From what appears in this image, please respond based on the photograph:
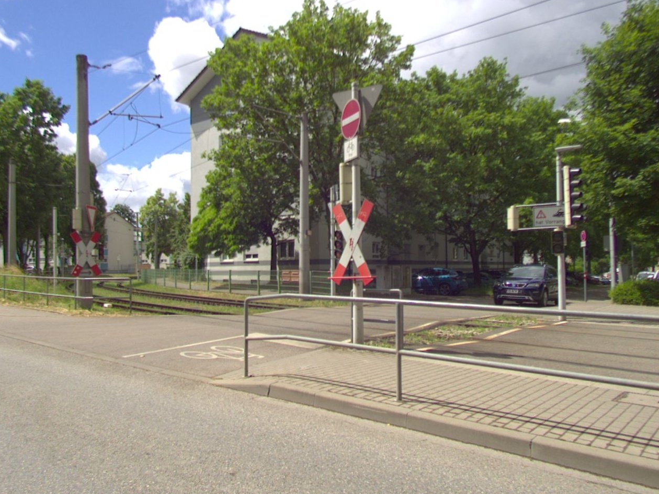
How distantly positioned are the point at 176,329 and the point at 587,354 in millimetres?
7320

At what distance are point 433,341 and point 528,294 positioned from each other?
36.9 feet

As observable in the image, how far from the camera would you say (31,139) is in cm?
3830

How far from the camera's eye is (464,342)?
9013mm

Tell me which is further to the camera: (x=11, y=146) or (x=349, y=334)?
(x=11, y=146)

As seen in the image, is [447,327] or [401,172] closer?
[447,327]

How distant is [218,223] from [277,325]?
17.1 m

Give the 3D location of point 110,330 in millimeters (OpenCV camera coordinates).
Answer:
(-4576, 1702, 10529)

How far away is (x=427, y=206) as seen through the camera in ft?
75.0

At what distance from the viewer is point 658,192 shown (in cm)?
1805

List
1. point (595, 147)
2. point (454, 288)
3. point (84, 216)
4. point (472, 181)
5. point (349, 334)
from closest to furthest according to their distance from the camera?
point (349, 334)
point (595, 147)
point (472, 181)
point (454, 288)
point (84, 216)

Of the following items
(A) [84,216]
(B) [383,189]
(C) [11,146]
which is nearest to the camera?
(B) [383,189]

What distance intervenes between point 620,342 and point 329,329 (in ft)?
17.1

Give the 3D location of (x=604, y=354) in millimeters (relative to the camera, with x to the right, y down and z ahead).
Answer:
(4007, 1528, 8010)

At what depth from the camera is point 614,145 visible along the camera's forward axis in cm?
1843

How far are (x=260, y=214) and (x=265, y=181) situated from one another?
3.89 metres

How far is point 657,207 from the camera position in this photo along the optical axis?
64.0 ft

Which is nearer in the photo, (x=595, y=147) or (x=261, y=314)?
(x=261, y=314)

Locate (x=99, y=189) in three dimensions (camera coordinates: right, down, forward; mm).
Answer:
(-29593, -7154, 64817)

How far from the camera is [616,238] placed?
21.0m

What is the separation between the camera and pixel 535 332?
10.4m

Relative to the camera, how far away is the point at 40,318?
12.8 m

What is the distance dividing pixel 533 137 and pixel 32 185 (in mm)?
35580
